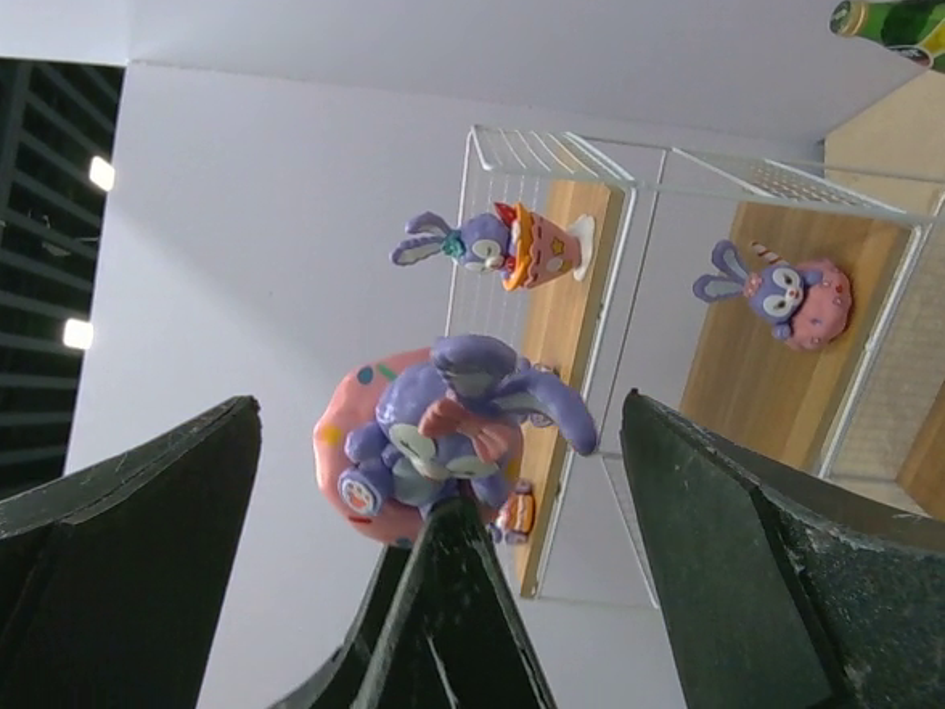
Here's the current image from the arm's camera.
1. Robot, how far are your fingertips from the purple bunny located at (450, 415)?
7 mm
